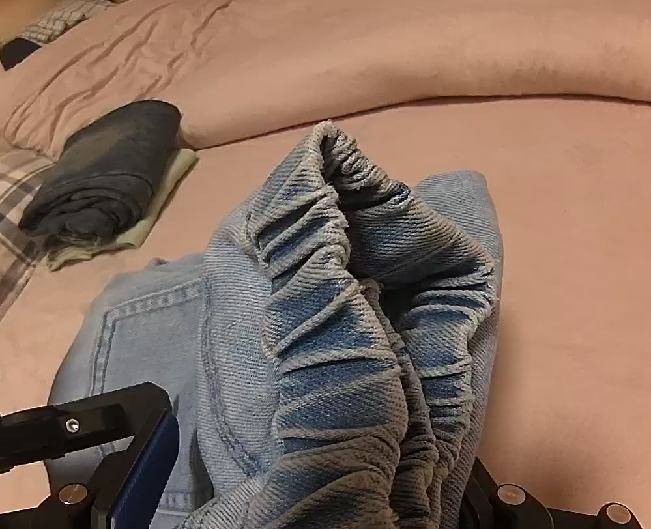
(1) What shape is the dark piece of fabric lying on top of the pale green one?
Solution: A rolled-up bundle
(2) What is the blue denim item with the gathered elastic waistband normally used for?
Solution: It is a piece of clothing, normally worn on the lower body.
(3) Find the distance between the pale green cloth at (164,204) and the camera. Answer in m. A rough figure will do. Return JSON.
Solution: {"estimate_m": 0.44}
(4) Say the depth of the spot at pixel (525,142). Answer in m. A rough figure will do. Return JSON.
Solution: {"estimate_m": 0.28}
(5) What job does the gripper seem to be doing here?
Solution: It seems to be handling or folding clothes on a bed.
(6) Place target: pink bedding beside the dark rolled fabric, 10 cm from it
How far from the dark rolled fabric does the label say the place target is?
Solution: 10 cm
